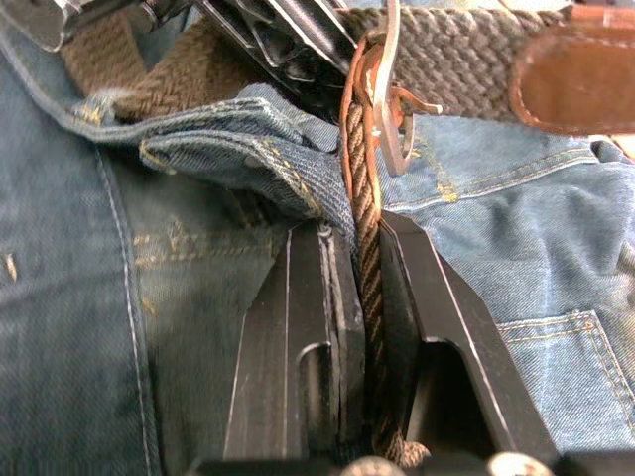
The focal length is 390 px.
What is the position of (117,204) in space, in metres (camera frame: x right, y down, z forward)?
(-0.068, -0.010, 0.132)

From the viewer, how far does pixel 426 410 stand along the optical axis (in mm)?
61

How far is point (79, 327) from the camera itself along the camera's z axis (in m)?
0.11

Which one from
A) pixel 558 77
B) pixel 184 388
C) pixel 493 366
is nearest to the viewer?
pixel 493 366

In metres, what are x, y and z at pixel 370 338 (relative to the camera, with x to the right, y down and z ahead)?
(0.009, 0.019, 0.070)

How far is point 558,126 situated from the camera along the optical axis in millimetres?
92

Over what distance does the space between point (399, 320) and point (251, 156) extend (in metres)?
0.05

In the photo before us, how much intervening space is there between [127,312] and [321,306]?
0.261 ft

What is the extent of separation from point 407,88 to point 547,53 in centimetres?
3.2

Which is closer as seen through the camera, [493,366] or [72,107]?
[493,366]

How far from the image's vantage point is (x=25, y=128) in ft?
0.46

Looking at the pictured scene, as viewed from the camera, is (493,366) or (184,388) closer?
(493,366)

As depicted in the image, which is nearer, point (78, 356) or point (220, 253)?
point (78, 356)

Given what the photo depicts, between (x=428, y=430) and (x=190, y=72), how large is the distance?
10.2 centimetres

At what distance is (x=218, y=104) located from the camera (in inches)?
3.58

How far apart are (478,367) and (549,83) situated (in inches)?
2.73

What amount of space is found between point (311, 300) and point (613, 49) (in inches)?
3.10

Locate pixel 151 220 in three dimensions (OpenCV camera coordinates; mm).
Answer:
(-56, -5, 132)

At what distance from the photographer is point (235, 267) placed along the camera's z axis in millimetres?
128

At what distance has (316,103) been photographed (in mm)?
94

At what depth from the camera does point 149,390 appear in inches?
4.25

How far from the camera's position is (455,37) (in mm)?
91

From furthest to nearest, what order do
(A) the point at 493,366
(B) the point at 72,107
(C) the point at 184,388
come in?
(B) the point at 72,107 > (C) the point at 184,388 > (A) the point at 493,366
